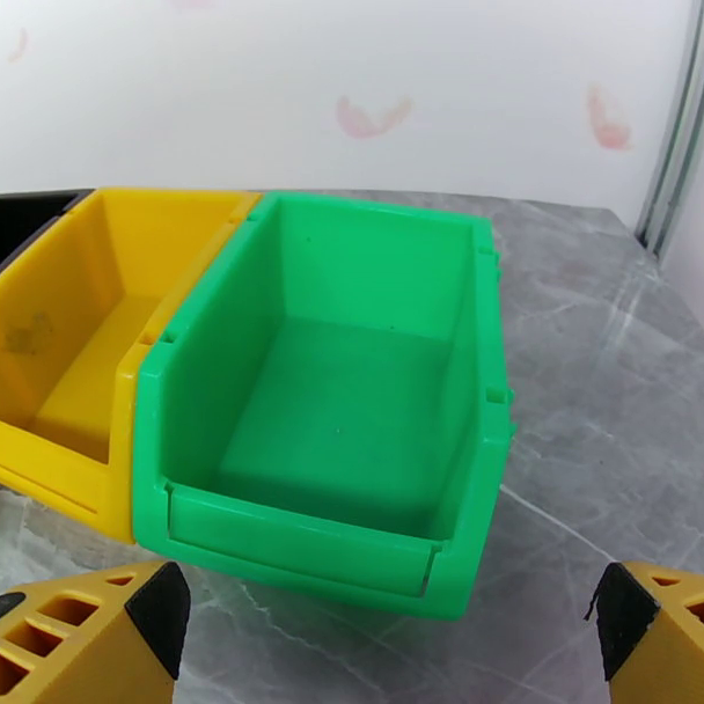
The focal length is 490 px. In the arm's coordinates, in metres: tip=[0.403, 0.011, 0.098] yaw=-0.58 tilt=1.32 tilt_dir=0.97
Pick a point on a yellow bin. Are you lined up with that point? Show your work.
Yellow bin: at (52, 341)
Where the gripper would land if it went straight down: (375, 675)
Gap right in the image ≈ -0.187 m
Gap up in the image ≈ 0.141 m
Image right, in the arm's axes = (cos(yaw), sin(yaw)) = (cos(-0.58), sin(-0.58)) = (0.836, -0.548)
Image up, in the arm's axes = (-sin(yaw), cos(yaw)) = (0.548, 0.836)
Move = gap right * image right + gap up * image up = -0.187 * (0.836, -0.548) + 0.141 * (0.548, 0.836) = (-0.079, 0.220) m
Target = tip + move = (0.403, 0.011) + (-0.079, 0.220) = (0.324, 0.231) m
Distance to move = sqrt((-0.079)^2 + 0.220^2) = 0.234 m
Lined up (within 0.02 m)? 0.234 >= 0.02, so no
